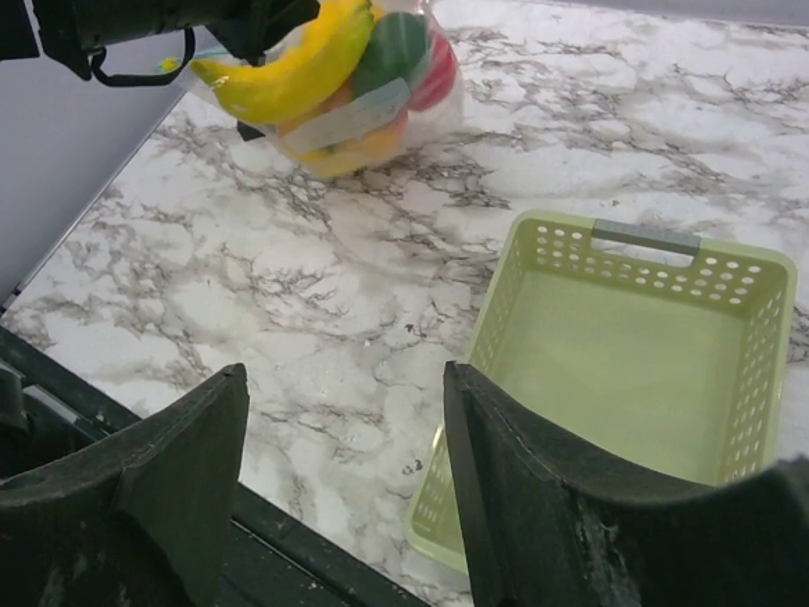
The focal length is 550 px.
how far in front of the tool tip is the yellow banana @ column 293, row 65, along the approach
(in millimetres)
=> about 337mm
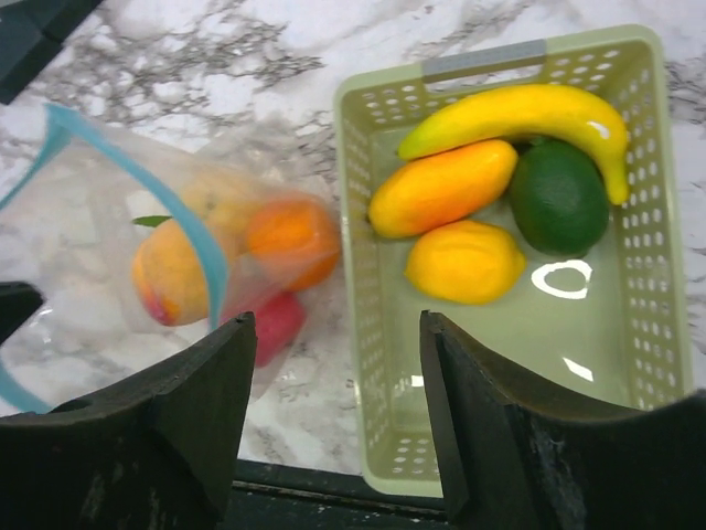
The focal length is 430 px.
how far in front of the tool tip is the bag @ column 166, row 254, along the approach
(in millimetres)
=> about 117mm
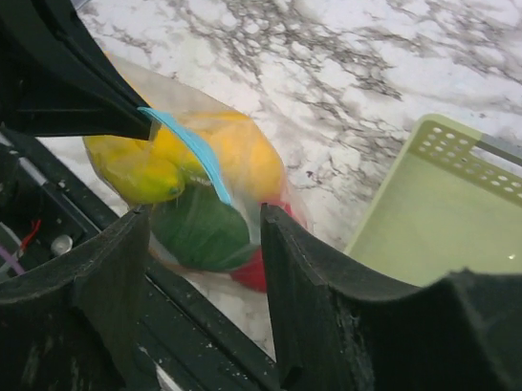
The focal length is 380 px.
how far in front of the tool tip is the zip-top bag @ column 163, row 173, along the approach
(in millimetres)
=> about 60mm
